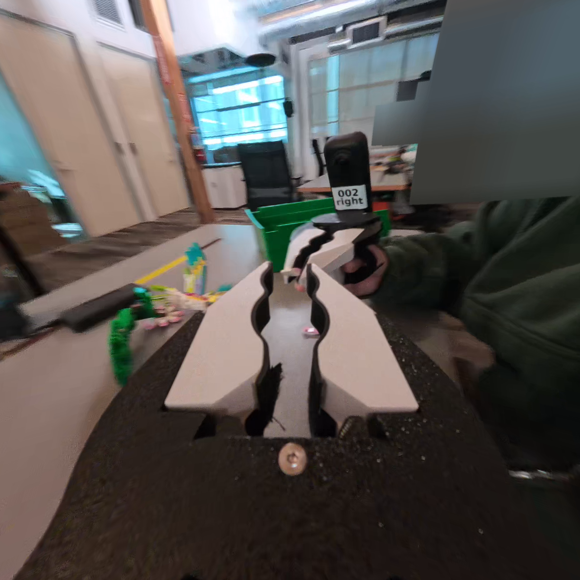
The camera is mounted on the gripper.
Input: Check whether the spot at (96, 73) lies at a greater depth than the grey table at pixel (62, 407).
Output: Yes
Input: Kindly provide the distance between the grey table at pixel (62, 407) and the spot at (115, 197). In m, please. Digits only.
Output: 4.64
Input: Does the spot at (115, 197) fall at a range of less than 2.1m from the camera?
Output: No
